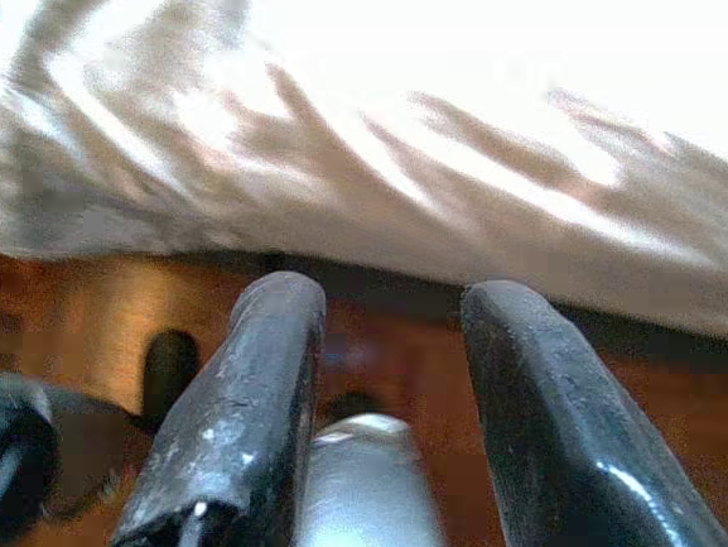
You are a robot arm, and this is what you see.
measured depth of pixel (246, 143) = 12 inches
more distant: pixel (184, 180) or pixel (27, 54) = pixel (184, 180)
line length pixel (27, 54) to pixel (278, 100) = 5 inches
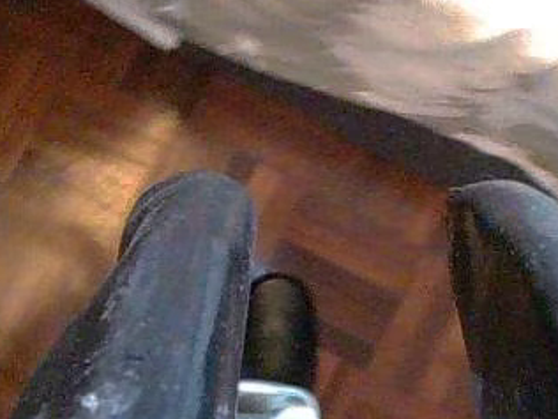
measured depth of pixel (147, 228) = 3 inches
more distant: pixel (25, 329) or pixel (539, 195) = pixel (25, 329)
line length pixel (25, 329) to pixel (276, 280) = 9 inches
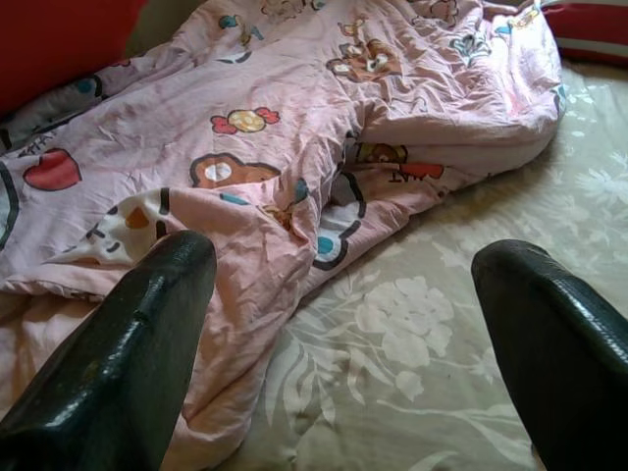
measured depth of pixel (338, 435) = 15 inches
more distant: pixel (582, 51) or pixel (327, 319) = pixel (582, 51)
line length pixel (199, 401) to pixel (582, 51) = 46 inches
